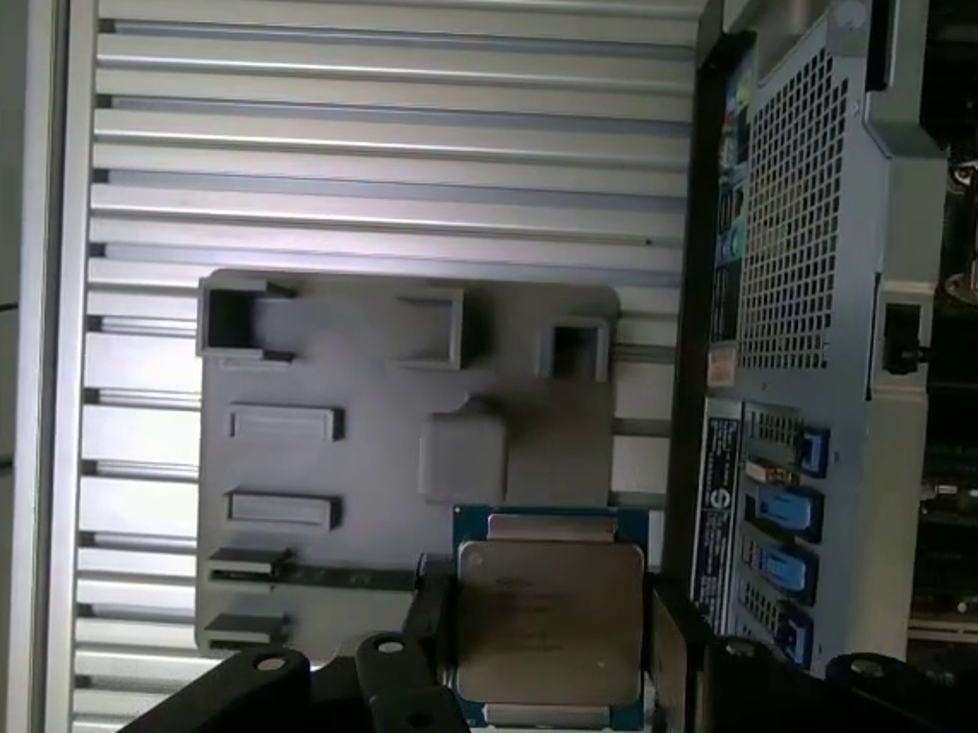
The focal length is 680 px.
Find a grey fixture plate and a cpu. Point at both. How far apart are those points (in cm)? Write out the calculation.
Grey fixture plate: at (377, 420), depth ≈ 35.8 cm
Cpu: at (550, 619), depth ≈ 15.5 cm
Difference across the image ≈ 8.4 cm
Depth difference = 35.8 − 15.5 = 20.3 cm
Distance = √(difference across the image² + depth difference²) = √(8.4² + 20.3²) = 22.0 cm
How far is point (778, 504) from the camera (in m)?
0.229
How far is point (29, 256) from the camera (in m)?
0.363
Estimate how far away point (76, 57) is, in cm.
36.1
